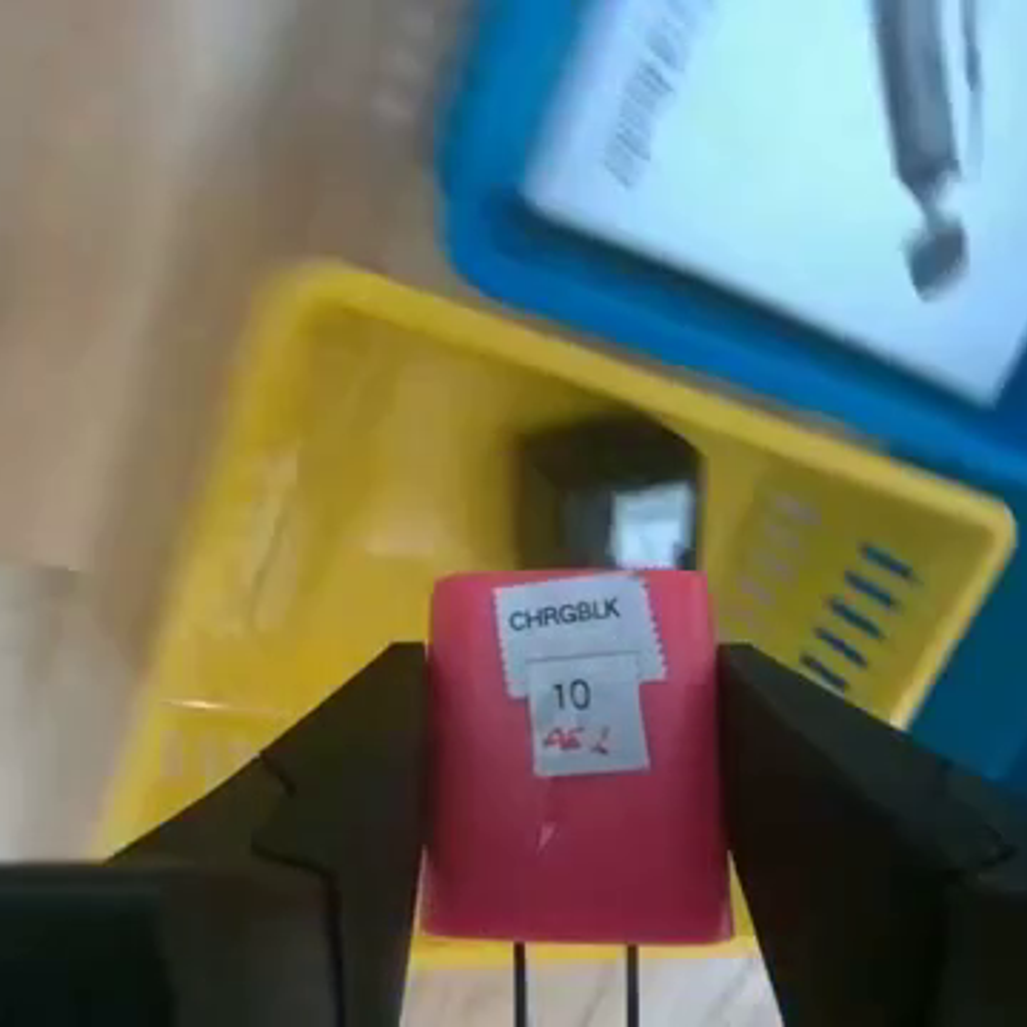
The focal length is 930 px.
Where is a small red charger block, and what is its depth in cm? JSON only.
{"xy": [577, 831], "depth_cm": 9.3}
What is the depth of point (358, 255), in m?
0.170
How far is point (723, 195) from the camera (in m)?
0.150
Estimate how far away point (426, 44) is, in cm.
15.9
